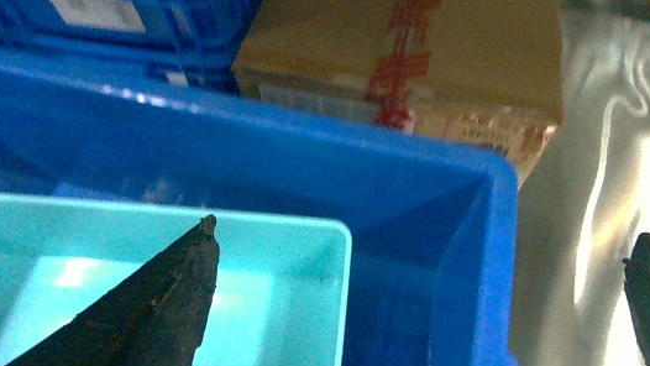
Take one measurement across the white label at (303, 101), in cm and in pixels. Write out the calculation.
True size ≈ 13.6 cm
Endpoints: (261, 94), (375, 114)
Size in the image = √((375 − 261)² + (114 − 94)²) = 116 px
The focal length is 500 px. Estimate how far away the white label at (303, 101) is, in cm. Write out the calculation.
Distance from the camera = focal length × true size / size in the image = 500 × 13.6 / 116 = 58.6 cm
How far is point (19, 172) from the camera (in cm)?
46.1
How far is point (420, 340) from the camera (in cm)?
40.6
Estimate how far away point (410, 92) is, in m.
0.558
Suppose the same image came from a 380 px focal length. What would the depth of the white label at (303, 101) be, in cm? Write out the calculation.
Distance from the camera = focal length × true size / size in the image = 380 × 13.6 / 116 = 44.6 cm
